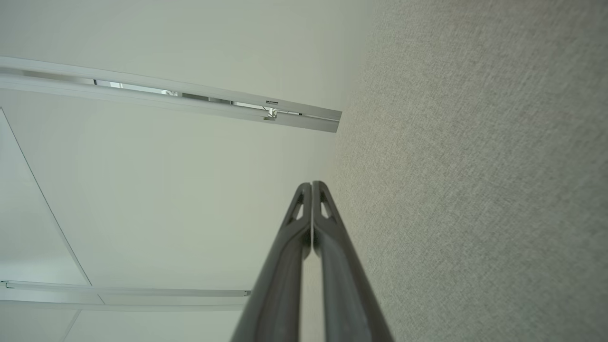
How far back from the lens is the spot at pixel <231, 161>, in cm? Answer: 80.6cm
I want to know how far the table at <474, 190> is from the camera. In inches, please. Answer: 6.0in
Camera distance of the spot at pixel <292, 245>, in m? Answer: 0.074m
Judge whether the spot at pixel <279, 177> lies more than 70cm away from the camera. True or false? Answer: true
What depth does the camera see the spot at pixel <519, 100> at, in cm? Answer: 13.1cm
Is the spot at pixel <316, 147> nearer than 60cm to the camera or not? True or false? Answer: false
